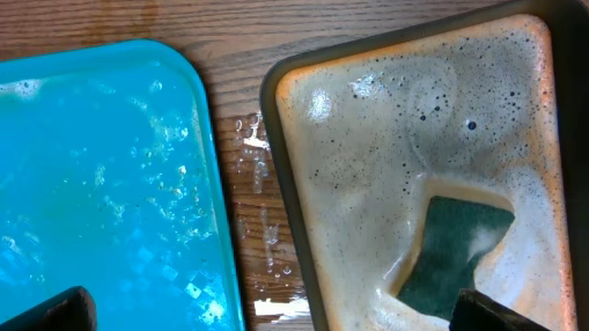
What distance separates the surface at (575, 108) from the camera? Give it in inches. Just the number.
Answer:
9.3
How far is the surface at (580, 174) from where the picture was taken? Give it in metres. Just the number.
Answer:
0.247
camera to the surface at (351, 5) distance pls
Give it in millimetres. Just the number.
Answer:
260
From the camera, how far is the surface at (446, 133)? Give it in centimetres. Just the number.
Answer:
25.9
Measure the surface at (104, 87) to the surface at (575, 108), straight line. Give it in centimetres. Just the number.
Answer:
32.1
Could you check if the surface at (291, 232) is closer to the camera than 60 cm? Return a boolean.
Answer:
True
